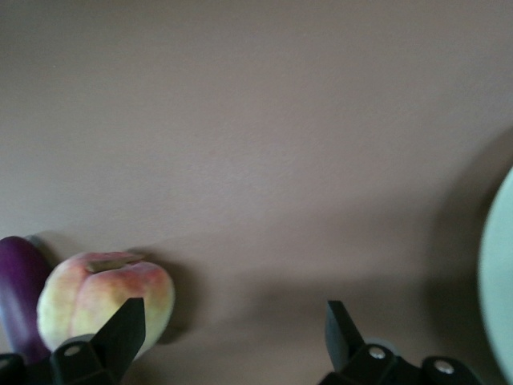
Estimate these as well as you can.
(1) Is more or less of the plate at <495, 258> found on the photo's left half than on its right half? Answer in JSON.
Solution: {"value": "less"}
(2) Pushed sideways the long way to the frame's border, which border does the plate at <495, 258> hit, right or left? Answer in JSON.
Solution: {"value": "left"}
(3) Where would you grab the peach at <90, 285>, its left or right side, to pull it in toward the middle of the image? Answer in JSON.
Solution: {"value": "right"}
